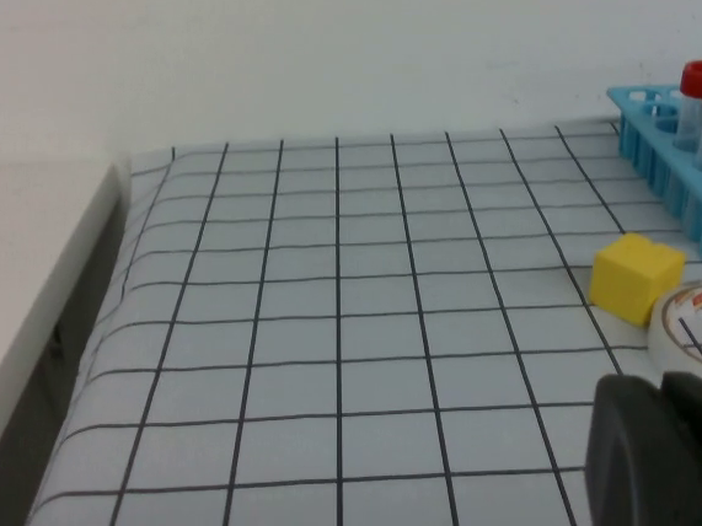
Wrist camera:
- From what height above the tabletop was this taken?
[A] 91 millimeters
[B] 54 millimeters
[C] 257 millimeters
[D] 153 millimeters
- C
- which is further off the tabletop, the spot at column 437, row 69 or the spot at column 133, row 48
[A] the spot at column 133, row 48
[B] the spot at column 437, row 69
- A
